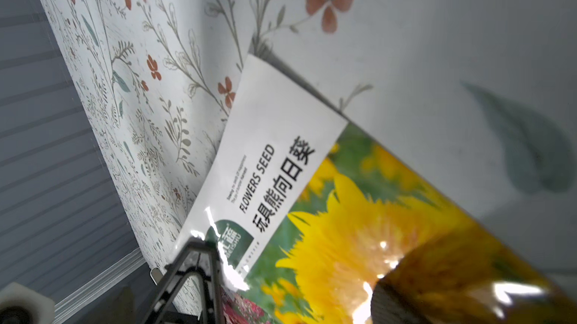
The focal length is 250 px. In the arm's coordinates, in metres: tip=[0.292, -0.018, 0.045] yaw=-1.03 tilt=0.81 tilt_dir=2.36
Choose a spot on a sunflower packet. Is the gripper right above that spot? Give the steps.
Sunflower packet: at (321, 218)
Spot straight below the gripper: (315, 240)
Error right in the picture ~ 0.000 m
Error up in the picture ~ 0.014 m
Picture right, in the arm's axes = (cos(yaw), sin(yaw)) = (cos(-1.03), sin(-1.03)) = (0.515, -0.857)
Picture up, in the arm's axes = (-sin(yaw), cos(yaw)) = (0.857, 0.515)
Move = error right * picture right + error up * picture up = 0.000 * (0.515, -0.857) + 0.014 * (0.857, 0.515) = (0.012, 0.007) m
Goal = tip + move = (0.292, -0.018) + (0.012, 0.007) = (0.304, -0.011) m
Length of the move = sqrt(0.012**2 + 0.007**2) = 0.014 m
Lined up (within 0.02 m)? 0.014 < 0.02, so yes
